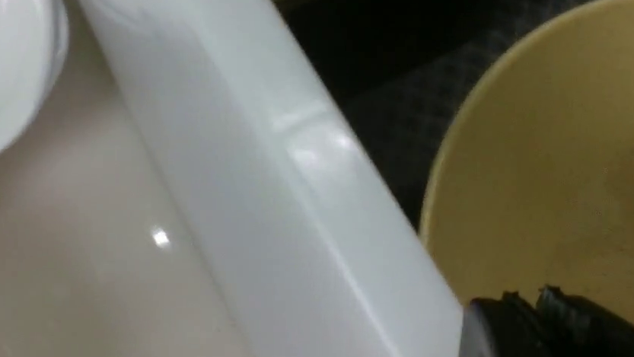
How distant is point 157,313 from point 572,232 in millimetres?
175

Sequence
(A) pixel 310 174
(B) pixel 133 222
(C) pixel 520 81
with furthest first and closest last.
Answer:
(B) pixel 133 222, (C) pixel 520 81, (A) pixel 310 174

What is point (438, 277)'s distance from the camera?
0.148 meters

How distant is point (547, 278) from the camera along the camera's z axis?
0.291 meters

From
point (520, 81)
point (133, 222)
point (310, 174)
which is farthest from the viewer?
point (133, 222)

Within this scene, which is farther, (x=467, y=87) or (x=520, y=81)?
(x=467, y=87)

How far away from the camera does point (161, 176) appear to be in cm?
28.9

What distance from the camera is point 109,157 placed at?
292 millimetres

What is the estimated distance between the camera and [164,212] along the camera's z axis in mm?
288

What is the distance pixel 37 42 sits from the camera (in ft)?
0.859

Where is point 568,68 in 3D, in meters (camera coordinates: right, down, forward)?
(0.089, -0.039, 0.252)

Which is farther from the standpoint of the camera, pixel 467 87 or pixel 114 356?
pixel 467 87

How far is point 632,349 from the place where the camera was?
4.00 inches

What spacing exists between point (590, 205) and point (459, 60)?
0.087 meters

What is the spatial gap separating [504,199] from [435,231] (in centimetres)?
5.0

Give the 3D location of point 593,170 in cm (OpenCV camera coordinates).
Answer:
(11.1, -0.3, 28.7)

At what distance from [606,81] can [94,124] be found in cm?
20.7

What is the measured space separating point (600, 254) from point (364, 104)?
0.118 meters

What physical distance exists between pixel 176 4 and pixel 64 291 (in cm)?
15.6

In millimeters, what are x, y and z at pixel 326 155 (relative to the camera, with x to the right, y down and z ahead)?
(2, -5, 152)

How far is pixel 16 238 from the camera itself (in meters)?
0.275

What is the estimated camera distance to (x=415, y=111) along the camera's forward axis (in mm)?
316

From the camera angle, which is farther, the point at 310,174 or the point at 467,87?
the point at 467,87
